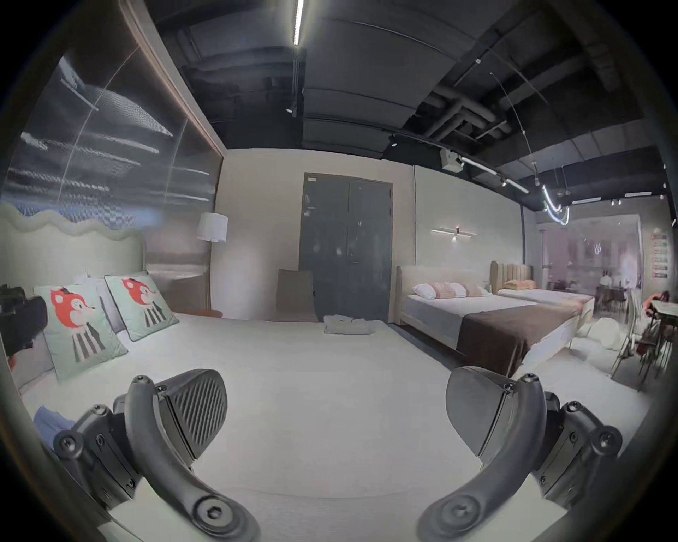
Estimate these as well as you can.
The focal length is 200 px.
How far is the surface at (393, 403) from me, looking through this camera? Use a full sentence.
The distance between the lens and the surface at (393, 403) is 51.2 centimetres.
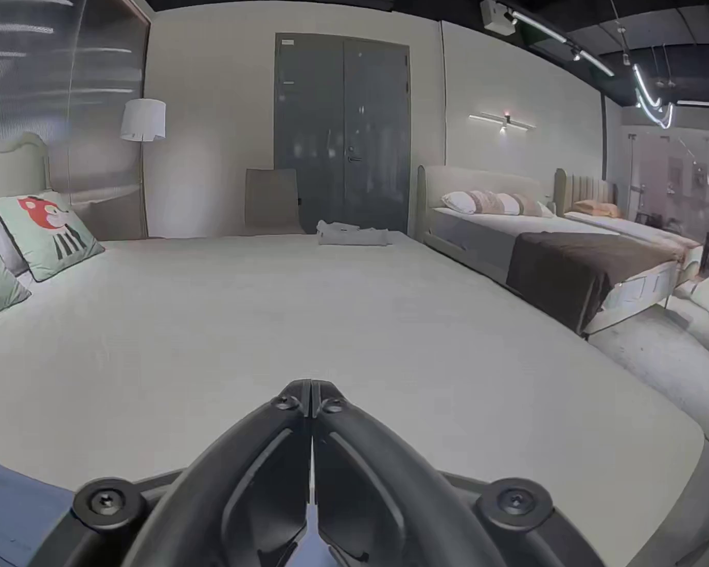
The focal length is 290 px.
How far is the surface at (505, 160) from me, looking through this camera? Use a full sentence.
The distance between the lens and the surface at (505, 160) is 317.4 centimetres.
